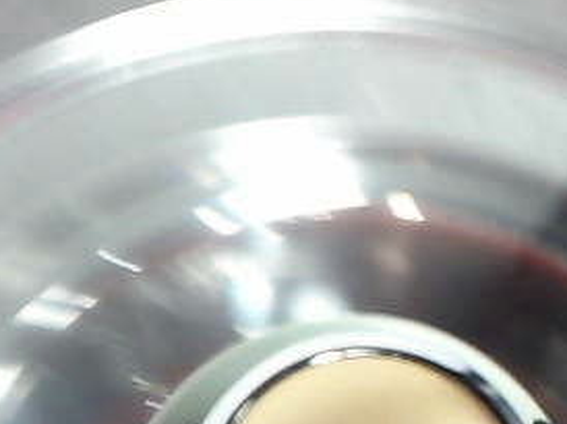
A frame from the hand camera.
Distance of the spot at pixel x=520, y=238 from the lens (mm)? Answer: 208
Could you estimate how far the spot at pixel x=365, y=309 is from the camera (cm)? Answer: 21.4
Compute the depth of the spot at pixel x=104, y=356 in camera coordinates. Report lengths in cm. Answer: 22.4
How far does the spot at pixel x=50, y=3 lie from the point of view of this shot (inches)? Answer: 19.7
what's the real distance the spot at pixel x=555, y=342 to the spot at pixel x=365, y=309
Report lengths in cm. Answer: 4.3
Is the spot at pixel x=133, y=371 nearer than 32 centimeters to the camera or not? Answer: Yes
